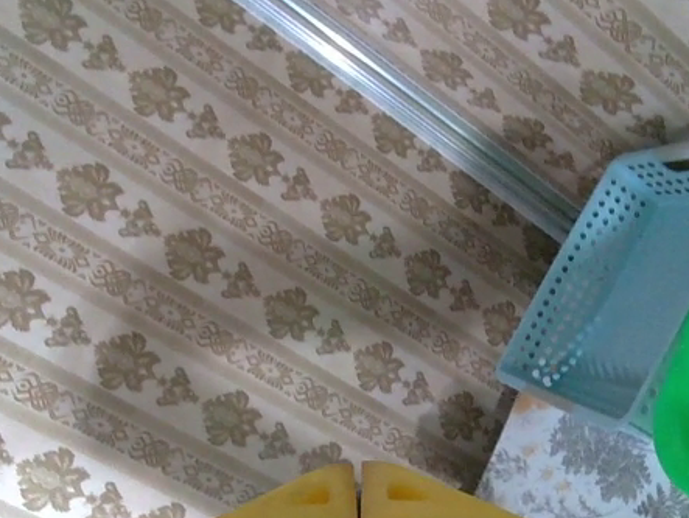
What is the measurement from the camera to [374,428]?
0.77 metres

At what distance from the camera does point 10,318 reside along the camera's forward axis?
2.090 feet

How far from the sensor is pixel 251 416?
28.12 inches

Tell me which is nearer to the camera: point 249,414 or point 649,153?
point 649,153

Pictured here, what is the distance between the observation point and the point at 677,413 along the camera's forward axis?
0.43 meters

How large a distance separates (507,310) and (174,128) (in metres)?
0.50

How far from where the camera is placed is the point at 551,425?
0.67 m

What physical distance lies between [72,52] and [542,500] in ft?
2.32

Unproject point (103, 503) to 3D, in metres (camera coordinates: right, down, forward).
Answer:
(-0.260, 0.263, 0.650)

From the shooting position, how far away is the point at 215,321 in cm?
71.2

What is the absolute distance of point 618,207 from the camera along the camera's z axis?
70.3cm

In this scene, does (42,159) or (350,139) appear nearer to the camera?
(42,159)

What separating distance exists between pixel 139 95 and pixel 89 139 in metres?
0.08

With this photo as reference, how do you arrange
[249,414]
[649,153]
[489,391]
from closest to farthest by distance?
[649,153] < [249,414] < [489,391]

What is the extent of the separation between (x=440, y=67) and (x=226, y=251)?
1.130 ft

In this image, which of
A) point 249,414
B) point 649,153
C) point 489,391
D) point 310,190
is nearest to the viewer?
point 649,153

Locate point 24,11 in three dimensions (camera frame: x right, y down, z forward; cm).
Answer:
(-35.4, -27.4, 67.1)

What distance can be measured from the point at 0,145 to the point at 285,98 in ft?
1.07

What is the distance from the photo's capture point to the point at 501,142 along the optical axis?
822mm

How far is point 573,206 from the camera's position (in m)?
0.87

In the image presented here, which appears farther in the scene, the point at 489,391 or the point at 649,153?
the point at 489,391

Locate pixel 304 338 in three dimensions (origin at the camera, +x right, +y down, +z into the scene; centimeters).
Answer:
(-4.9, 9.7, 74.6)

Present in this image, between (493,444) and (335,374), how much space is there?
0.25 metres
